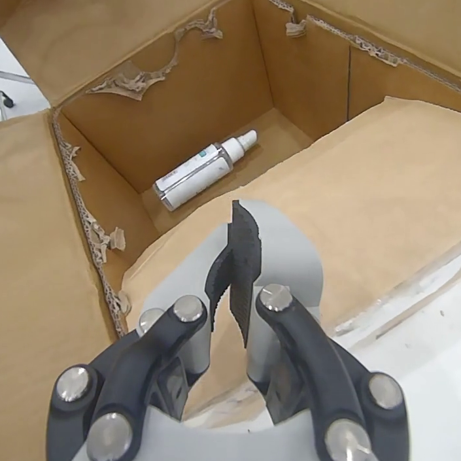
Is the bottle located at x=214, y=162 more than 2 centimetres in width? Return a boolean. true
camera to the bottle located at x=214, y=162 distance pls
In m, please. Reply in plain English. The camera sees the bottle located at x=214, y=162 at a depth of 0.387 metres.
